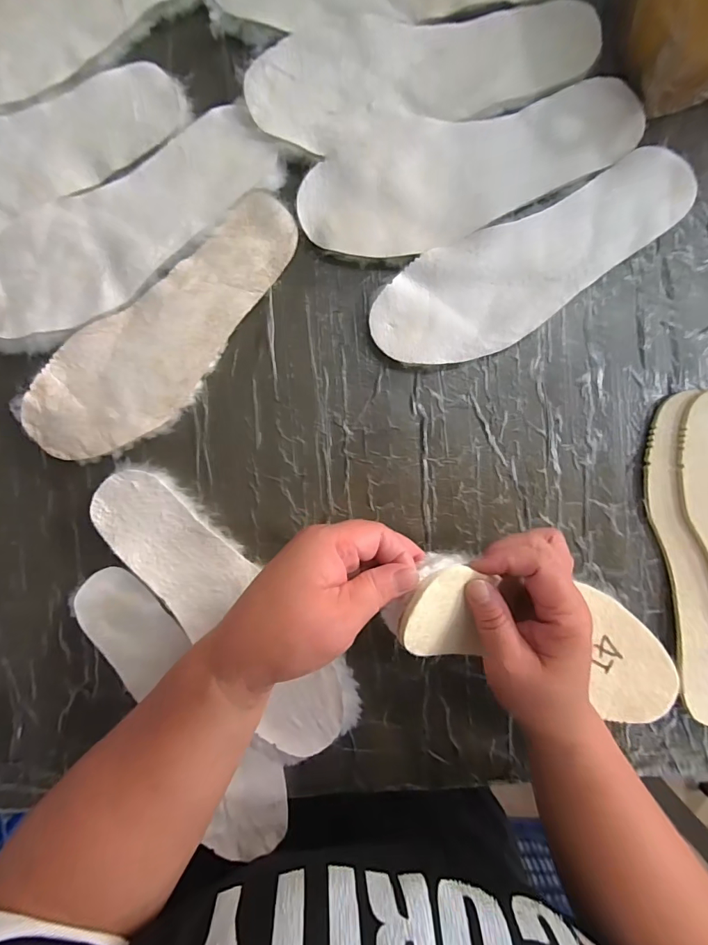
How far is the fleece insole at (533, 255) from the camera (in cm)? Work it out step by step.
Opposite edges: (373, 343), (697, 185)
Physical span ≈ 27.5 cm
Span in the image = √((697 − 373)² + (343 − 185)²) = 360 px
Focal length ≈ 430 px
Distance from the camera = focal length × physical span / span in the image = 430 × 27.5 / 360 = 32.8 cm
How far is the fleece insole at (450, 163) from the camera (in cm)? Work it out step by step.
Opposite edges: (296, 197), (639, 143)
Physical span ≈ 26.1 cm
Span in the image = √((639 − 296)² + (197 − 143)²) = 347 px
Distance from the camera = focal length × physical span / span in the image = 430 × 26.1 / 347 = 32.3 cm
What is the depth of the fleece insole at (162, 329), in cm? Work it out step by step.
Opposite edges: (33, 440), (297, 228)
Physical span ≈ 25.9 cm
Span in the image = √((297 − 33)² + (440 − 228)²) = 339 px
Distance from the camera = focal length × physical span / span in the image = 430 × 25.9 / 339 = 32.9 cm
